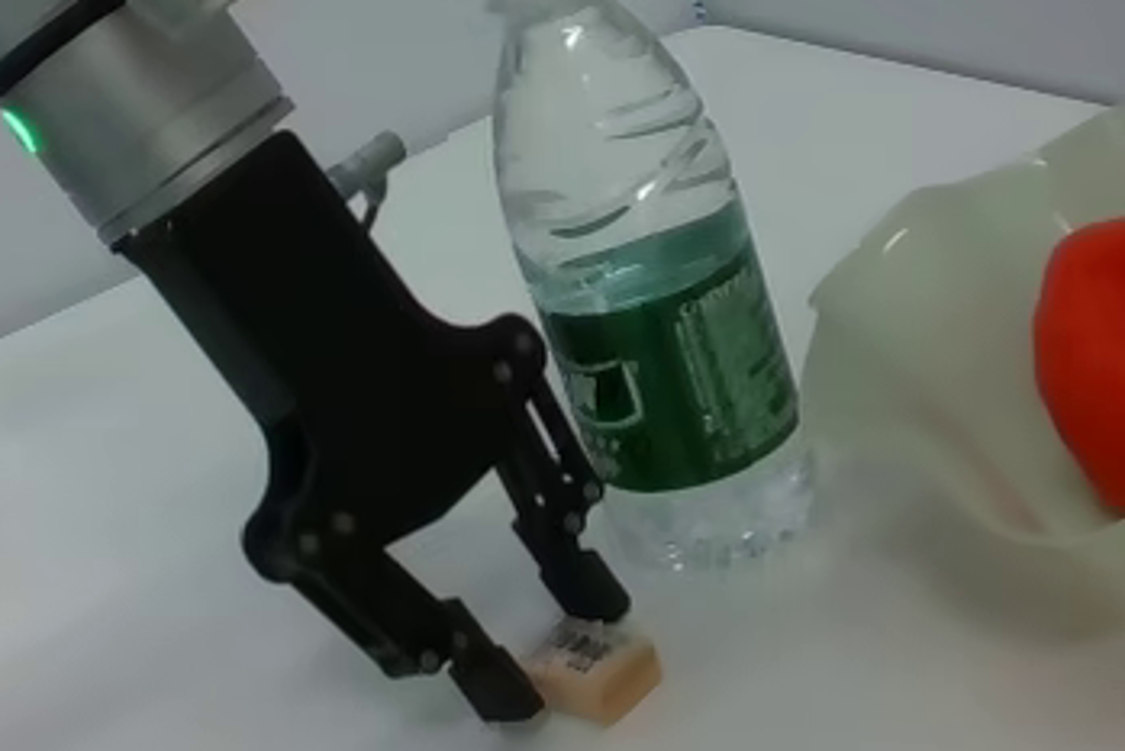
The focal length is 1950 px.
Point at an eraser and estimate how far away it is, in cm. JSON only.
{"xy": [591, 672], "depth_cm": 47.0}
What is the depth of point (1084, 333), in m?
0.464
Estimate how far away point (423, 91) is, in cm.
95.9
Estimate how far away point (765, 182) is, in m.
0.766
